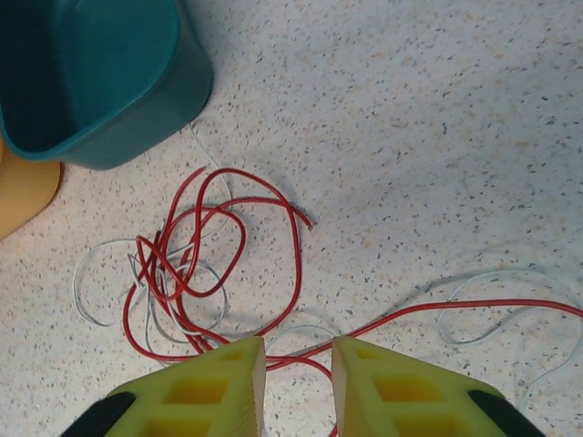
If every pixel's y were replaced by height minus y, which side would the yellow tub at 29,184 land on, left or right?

left

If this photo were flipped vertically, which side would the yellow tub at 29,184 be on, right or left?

left

